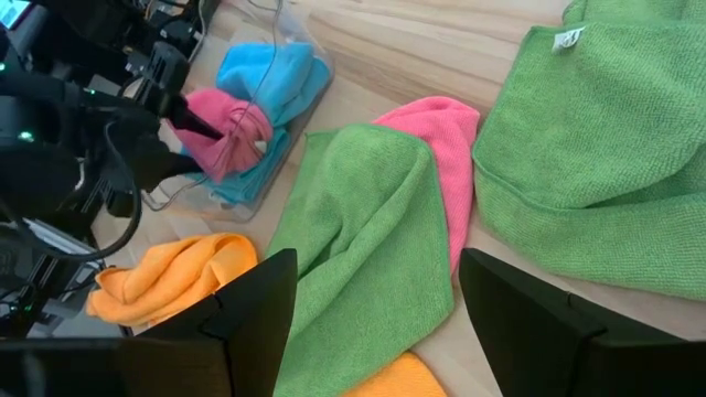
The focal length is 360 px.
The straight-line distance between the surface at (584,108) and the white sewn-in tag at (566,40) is 6.2 cm.
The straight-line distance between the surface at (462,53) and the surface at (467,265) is 28.9 cm.
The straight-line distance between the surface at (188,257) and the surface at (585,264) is 41.0 cm.
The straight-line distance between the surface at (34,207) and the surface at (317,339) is 24.1 cm.
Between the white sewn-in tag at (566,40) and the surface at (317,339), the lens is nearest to the white sewn-in tag at (566,40).
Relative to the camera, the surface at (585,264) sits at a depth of 23.1 cm.
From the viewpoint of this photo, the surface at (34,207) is 25.8 cm away.
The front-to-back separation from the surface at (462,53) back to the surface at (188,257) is 10.5 cm.
